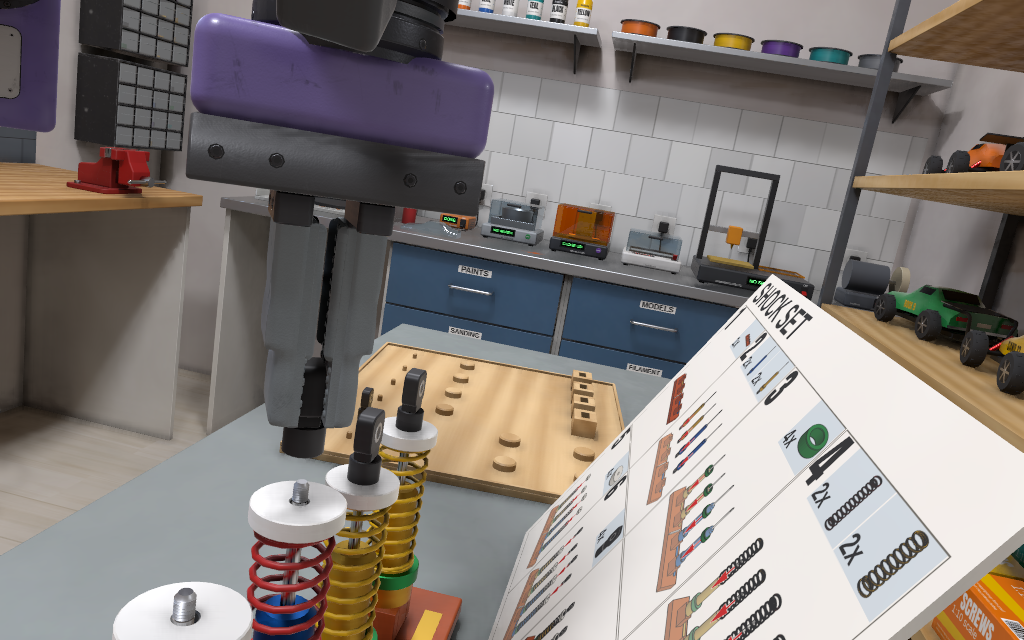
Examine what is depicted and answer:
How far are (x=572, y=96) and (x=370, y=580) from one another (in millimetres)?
2651

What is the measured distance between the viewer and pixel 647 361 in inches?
92.41

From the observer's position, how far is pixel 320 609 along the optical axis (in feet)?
0.985

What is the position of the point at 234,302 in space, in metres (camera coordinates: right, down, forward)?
(-0.990, -0.062, 2.663)

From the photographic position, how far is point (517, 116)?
287.1 centimetres

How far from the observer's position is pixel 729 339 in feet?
1.769

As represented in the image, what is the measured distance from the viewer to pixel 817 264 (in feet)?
9.115

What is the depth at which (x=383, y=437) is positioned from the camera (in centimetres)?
44.0

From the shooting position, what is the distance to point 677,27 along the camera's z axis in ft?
8.255

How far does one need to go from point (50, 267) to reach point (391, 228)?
276.2 centimetres

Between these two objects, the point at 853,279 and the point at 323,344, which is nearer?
the point at 323,344

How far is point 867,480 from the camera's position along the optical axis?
0.801 feet

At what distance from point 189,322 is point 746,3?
2595mm

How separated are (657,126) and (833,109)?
62.0 cm

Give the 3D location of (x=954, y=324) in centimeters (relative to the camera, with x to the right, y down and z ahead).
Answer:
(96.2, 1.0, 162.2)

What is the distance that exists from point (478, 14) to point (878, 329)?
169.0 centimetres

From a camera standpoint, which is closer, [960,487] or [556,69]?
[960,487]

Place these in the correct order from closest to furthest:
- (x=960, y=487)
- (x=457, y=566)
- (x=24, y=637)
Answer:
(x=960, y=487) < (x=24, y=637) < (x=457, y=566)

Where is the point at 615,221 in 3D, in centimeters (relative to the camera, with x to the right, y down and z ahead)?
(39.9, -38.0, 287.7)

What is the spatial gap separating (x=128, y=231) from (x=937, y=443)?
2.673 metres

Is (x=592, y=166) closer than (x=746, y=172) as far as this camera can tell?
No

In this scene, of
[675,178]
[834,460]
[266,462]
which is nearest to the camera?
[834,460]

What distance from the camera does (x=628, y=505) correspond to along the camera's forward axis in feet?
1.477
